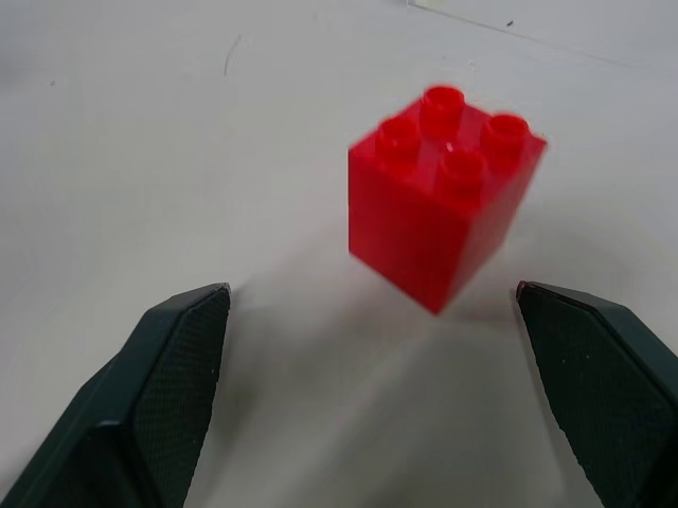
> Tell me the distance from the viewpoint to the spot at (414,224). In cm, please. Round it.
9 cm
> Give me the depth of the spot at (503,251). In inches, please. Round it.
4 in
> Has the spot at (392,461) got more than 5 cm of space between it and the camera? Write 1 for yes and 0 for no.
1
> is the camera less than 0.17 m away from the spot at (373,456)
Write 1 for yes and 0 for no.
1
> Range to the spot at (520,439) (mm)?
83 mm
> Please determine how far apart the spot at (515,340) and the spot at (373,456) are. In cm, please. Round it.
4 cm
